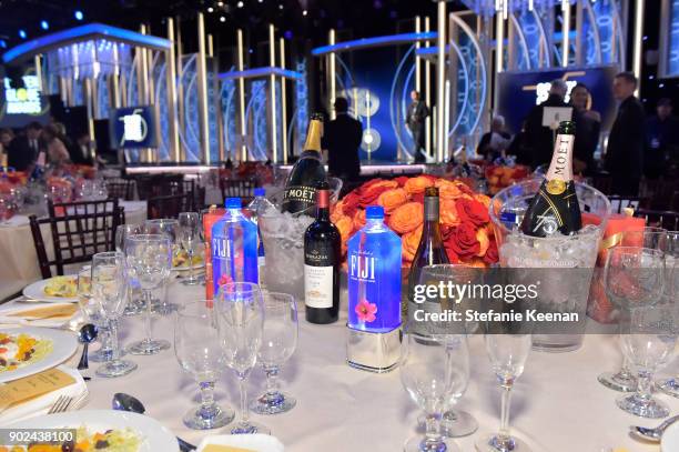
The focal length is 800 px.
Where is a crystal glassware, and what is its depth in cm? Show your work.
Location: (242, 341)
Edges: (239, 282), (246, 432)
Apparent size = sqrt((246 - 239)^2 + (432 - 282)^2) = 150 px
Physical size: about 21.8 cm
Distance = focal length * physical size / apparent size = 800 * 21.8 / 150 = 116.3 cm
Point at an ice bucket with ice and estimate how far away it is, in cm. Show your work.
Location: (551, 254)
Edges: (531, 179), (576, 348)
Apparent size = sqrt((576 - 531)^2 + (348 - 179)^2) = 175 px
Physical size: about 30.0 cm
Distance = focal length * physical size / apparent size = 800 * 30.0 / 175 = 137.1 cm
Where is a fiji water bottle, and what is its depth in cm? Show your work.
Location: (374, 294)
Edges: (372, 370), (374, 206)
Apparent size = sqrt((374 - 372)^2 + (370 - 206)^2) = 164 px
Physical size: about 27.7 cm
Distance = focal length * physical size / apparent size = 800 * 27.7 / 164 = 135.1 cm
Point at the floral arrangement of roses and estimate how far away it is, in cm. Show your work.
Location: (411, 217)
Edges: (340, 201), (490, 230)
Apparent size = sqrt((490 - 340)^2 + (230 - 201)^2) = 153 px
Physical size: about 29.3 cm
Distance = focal length * physical size / apparent size = 800 * 29.3 / 153 = 153.2 cm
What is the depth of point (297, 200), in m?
1.75
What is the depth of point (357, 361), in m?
1.36
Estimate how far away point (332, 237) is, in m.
1.50
